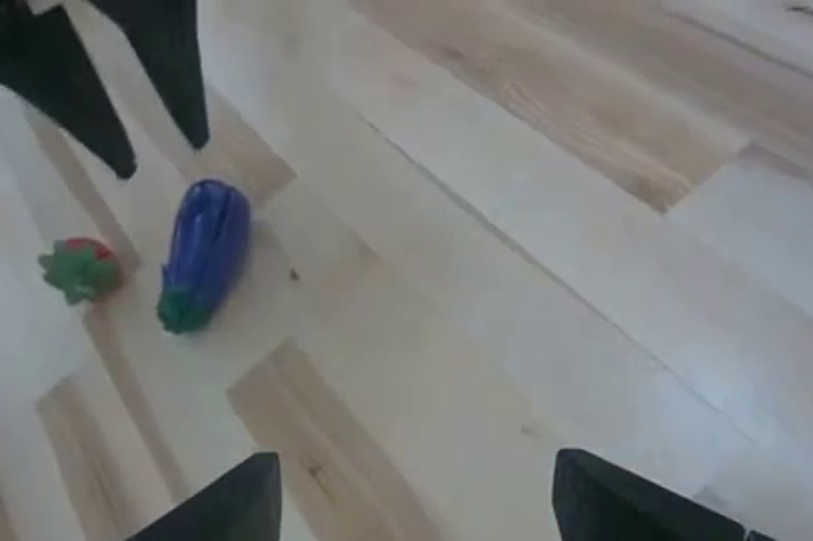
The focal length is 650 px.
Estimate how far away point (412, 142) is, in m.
0.309
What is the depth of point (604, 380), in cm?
23.1
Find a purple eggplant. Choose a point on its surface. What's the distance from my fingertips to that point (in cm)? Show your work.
Where the fingertips would meet: pixel (421, 473), depth ~ 10.9 cm
Purple eggplant: pixel (210, 226), depth ~ 29.8 cm
Ahead = object depth - fingertip depth = 29.8 - 10.9 = 18.9 cm
Right of the fingertips ~ -7.8 cm
Down from the fingertips ~ -8.1 cm
Total distance = sqrt(ahead**2 + right**2 + down**2) = sqrt(18.9**2 + (-7.8)**2 + (-8.1)**2) = 22.0 cm
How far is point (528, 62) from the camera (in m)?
0.303
